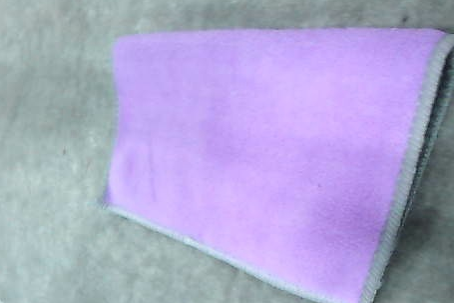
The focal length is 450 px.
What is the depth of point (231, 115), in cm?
26.2
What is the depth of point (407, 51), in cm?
19.1
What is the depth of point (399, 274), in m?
0.198
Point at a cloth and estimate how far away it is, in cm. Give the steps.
Position in the image: (271, 148)
Edges: (219, 257), (295, 30)
Apparent size = √((295 − 219)² + (257 − 30)²) = 239 px
Real size ≈ 13.0 cm
Distance = focal length × real size ÷ apparent size = 450 × 13.0 ÷ 239 = 24.5 cm
